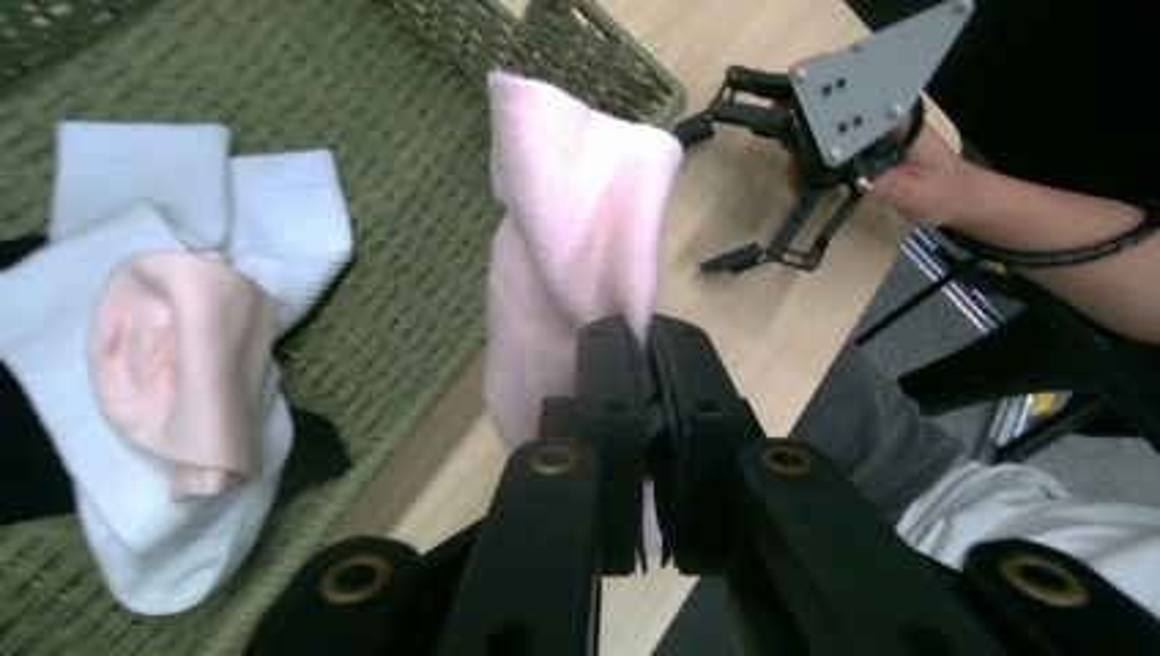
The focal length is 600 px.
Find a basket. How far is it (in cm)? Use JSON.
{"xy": [348, 75], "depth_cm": 33.5}
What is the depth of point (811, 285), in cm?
42.6
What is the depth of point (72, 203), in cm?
26.7
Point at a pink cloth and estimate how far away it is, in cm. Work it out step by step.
Pixel: (187, 318)
Edges: (183, 255), (183, 496)
Apparent size = 496 - 255 = 241 px
Actual size ~ 9.3 cm
Distance = focal length * actual size / apparent size = 600 * 9.3 / 241 = 23.2 cm
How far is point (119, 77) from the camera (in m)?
0.29
